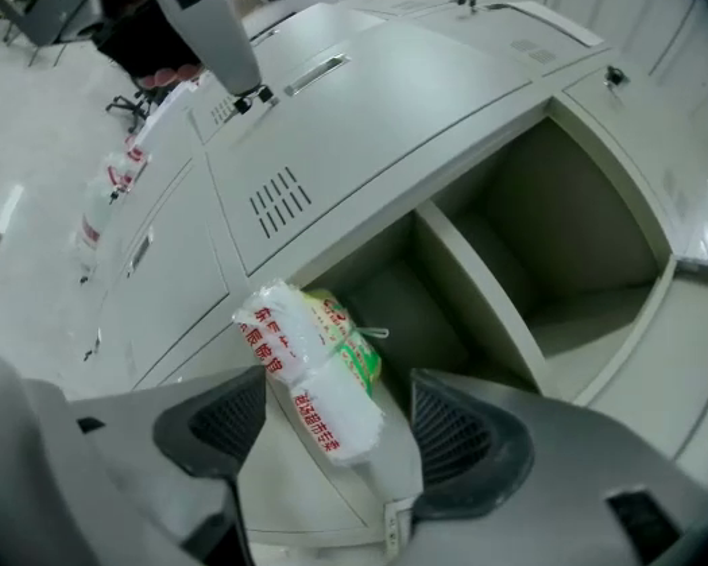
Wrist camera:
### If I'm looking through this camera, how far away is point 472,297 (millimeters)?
Maybe 230 mm.

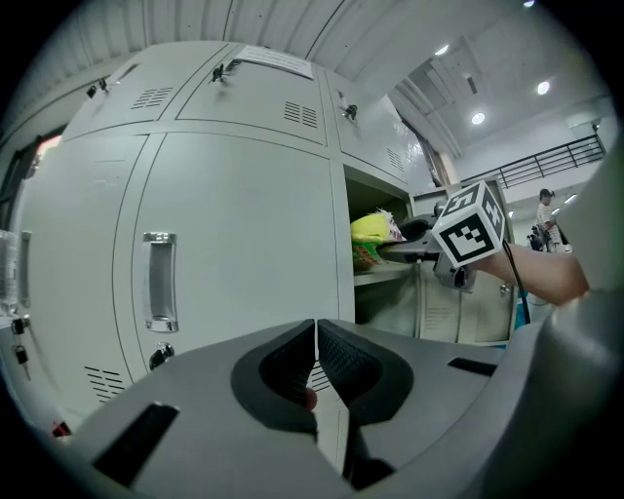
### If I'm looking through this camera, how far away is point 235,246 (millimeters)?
Maybe 153 mm.

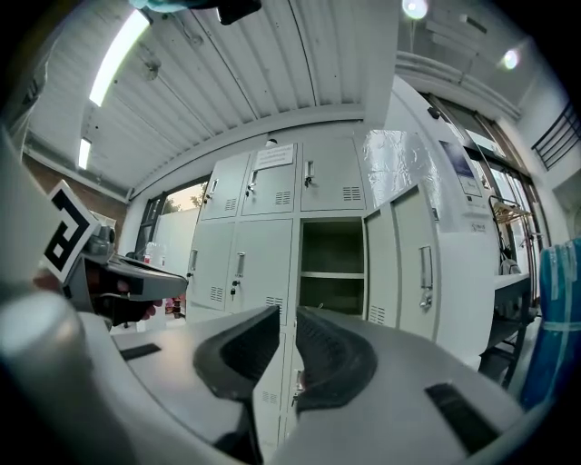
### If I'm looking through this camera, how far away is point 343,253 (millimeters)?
Maybe 826 mm.

